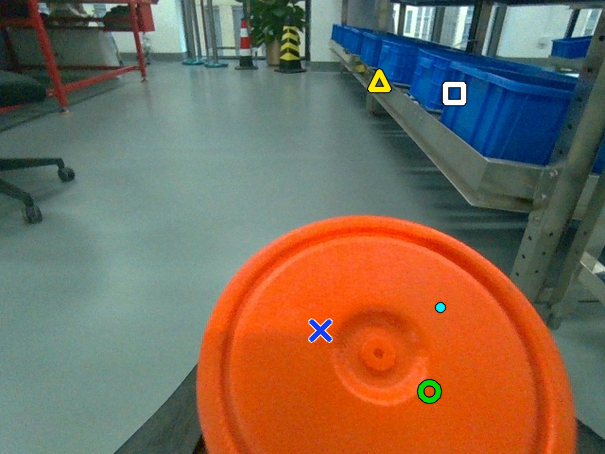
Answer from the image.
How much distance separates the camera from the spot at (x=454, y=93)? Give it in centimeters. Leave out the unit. 102.2
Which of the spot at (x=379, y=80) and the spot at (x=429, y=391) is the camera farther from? spot at (x=379, y=80)
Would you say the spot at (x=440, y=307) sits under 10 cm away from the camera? yes
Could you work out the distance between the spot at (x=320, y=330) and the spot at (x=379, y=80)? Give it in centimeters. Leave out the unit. 184.7
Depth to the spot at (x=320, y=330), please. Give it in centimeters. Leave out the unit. 7.2
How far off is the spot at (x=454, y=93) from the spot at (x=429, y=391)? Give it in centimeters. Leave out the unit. 110.3
